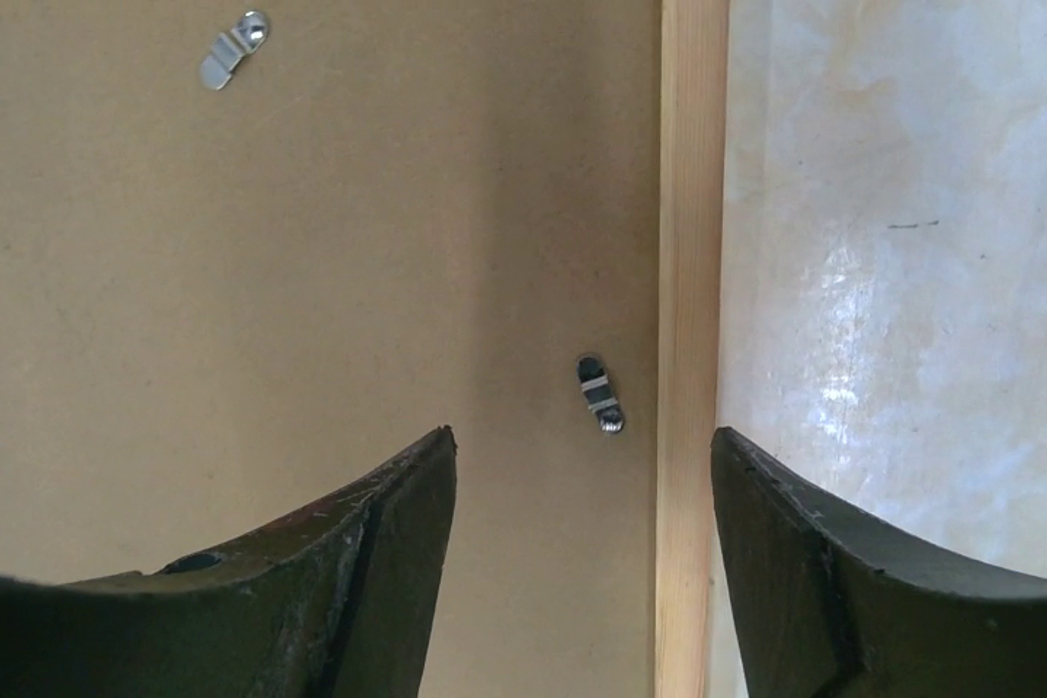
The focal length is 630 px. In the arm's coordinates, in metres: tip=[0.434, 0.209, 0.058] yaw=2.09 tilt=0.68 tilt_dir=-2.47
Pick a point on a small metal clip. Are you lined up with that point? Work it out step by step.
Small metal clip: at (237, 44)
Where the gripper would land, going straight down: (597, 405)
Gap right in the picture: about -0.098 m
Gap up in the picture: about 0.097 m
Picture right, in the arm's axes = (cos(yaw), sin(yaw)) = (cos(2.09), sin(2.09)) = (-0.496, 0.868)
Picture up, in the arm's axes = (-sin(yaw), cos(yaw)) = (-0.868, -0.496)
Move = gap right * picture right + gap up * picture up = -0.098 * (-0.496, 0.868) + 0.097 * (-0.868, -0.496) = (-0.036, -0.133) m
Goal = tip + move = (0.434, 0.209) + (-0.036, -0.133) = (0.398, 0.076) m
Length of the move = sqrt((-0.036)^2 + (-0.133)^2) = 0.138 m
Lined up (within 0.02 m)? 0.138 >= 0.02, so no
